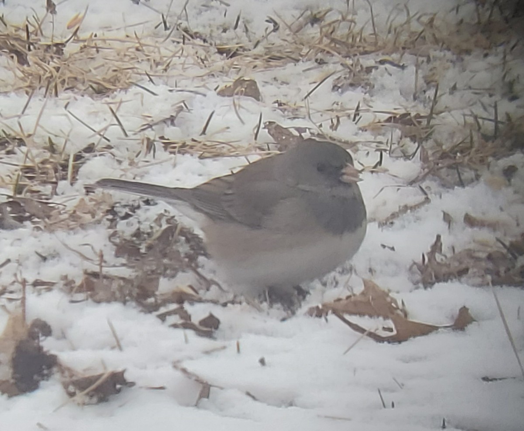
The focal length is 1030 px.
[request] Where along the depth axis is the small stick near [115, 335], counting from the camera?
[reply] About 51.3 centimetres from the camera.
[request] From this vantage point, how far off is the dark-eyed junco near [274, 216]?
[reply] Looks like 53.5 centimetres.
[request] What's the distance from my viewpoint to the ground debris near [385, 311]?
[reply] Estimated at 52.3 centimetres.
